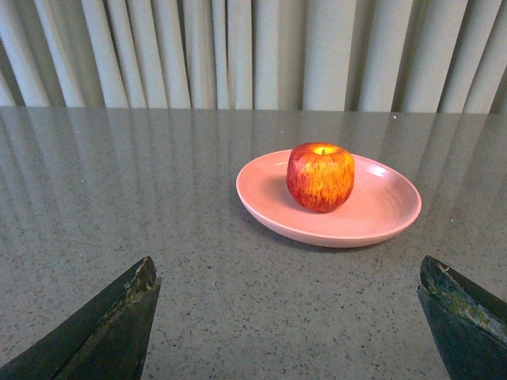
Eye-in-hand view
Input: Looking at the picture, what's the actual width of the apple?
a: 4 cm
b: 11 cm
c: 3 cm
d: 7 cm
Output: d
Input: distance camera the apple
a: 30 cm
b: 15 cm
c: 7 cm
d: 3 cm
Output: a
Input: please estimate depth for the plate
a: 33 cm
b: 18 cm
Output: a
